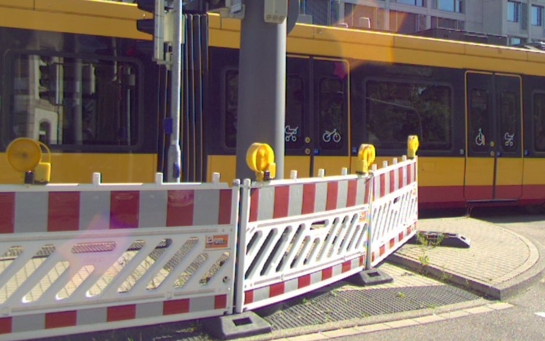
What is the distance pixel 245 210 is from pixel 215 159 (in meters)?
4.85

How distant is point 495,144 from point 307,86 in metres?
4.36

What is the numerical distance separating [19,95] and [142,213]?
557 centimetres

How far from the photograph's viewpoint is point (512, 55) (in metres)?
12.7

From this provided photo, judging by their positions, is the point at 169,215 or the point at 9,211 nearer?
the point at 9,211

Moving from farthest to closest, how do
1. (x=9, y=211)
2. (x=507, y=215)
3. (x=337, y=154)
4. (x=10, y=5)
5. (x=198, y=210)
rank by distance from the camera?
(x=507, y=215)
(x=337, y=154)
(x=10, y=5)
(x=198, y=210)
(x=9, y=211)

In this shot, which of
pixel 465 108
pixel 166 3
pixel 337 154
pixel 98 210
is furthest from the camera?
pixel 465 108

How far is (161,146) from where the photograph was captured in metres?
9.40

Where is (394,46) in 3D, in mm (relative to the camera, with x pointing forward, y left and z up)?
(11391, -2168, 2136)

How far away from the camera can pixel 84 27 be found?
8.88m

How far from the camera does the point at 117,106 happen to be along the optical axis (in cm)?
922

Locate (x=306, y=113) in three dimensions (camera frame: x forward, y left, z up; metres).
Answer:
(10.49, -0.55, 0.90)

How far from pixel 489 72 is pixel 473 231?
15.1 ft

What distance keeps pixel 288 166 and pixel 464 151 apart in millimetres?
3778

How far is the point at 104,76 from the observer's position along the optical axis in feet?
30.0

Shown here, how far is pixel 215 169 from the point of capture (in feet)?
32.1

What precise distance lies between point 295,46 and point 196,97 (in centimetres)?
192

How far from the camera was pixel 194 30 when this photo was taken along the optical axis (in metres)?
9.58

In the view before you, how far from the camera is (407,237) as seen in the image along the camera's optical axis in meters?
8.16

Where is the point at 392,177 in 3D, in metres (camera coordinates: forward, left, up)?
(7.58, -1.40, -0.07)

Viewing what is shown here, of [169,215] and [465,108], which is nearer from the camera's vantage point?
[169,215]

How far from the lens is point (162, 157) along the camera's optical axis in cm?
942

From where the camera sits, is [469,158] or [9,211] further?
[469,158]
